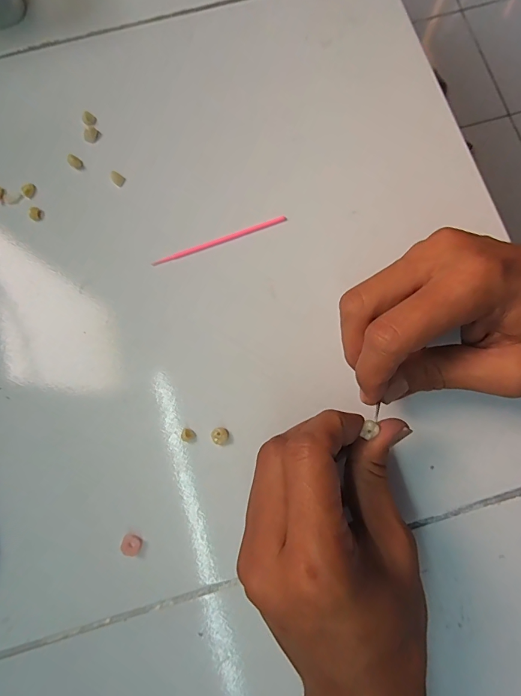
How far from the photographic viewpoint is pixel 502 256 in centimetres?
17.8

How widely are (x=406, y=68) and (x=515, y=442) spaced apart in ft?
0.944

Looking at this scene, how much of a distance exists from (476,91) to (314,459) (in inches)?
56.91

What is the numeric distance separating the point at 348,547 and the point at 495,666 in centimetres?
15.1

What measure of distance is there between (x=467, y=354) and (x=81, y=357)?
0.703m

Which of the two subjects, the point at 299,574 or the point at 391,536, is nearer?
the point at 299,574

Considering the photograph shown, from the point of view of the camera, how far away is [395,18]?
11.81 inches

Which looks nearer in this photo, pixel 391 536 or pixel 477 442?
pixel 391 536

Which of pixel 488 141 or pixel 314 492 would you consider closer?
pixel 314 492

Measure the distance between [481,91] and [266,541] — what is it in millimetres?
1474

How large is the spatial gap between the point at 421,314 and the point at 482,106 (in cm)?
136.5

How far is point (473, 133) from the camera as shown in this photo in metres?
1.125

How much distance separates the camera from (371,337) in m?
0.183

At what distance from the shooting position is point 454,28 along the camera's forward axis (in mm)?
1197

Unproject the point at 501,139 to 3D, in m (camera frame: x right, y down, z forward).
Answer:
(0.704, -0.608, 1.138)

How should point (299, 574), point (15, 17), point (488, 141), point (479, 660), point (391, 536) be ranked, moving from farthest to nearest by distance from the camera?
point (488, 141) → point (15, 17) → point (479, 660) → point (391, 536) → point (299, 574)

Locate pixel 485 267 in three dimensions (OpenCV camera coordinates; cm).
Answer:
(9.8, -3.5, 17.0)

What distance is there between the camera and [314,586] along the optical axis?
0.147 meters

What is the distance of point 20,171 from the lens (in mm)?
467

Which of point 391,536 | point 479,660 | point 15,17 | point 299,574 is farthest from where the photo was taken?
point 15,17

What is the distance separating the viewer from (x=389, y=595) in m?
0.163

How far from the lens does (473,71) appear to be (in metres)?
1.167

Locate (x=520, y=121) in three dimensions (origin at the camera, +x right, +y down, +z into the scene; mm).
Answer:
(763, -665, 1146)
